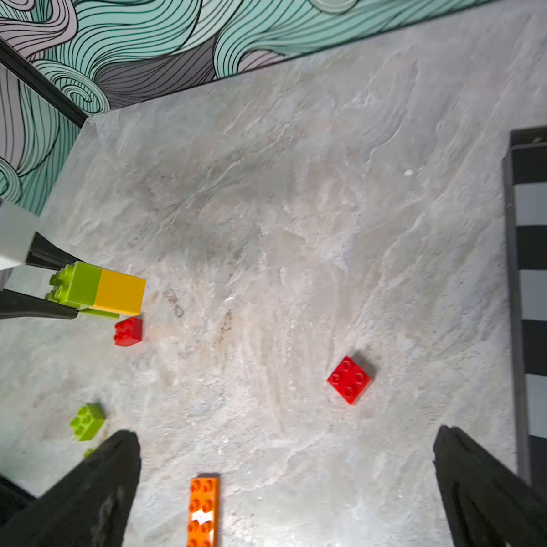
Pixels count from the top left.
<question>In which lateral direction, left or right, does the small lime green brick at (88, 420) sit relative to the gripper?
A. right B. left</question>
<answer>B. left</answer>
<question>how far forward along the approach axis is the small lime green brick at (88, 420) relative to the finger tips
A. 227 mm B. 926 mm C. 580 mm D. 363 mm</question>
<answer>A. 227 mm</answer>
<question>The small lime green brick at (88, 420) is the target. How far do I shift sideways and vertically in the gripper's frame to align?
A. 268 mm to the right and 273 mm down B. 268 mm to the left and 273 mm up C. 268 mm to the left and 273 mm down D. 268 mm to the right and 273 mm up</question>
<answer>C. 268 mm to the left and 273 mm down</answer>
